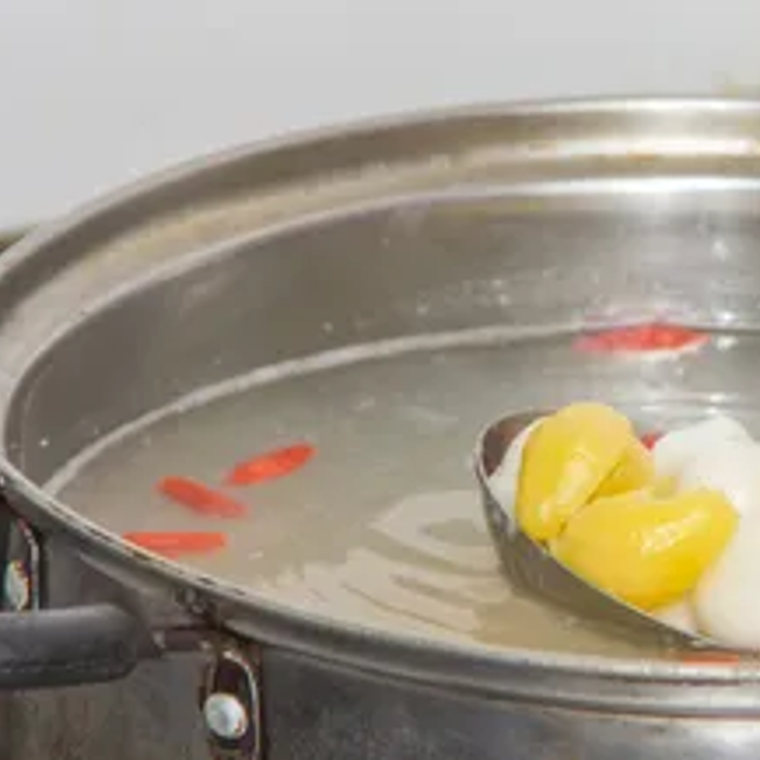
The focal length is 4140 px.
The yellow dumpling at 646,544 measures 18 mm across.
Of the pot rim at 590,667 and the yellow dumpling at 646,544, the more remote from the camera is the yellow dumpling.
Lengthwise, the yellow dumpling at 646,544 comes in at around 28 mm.
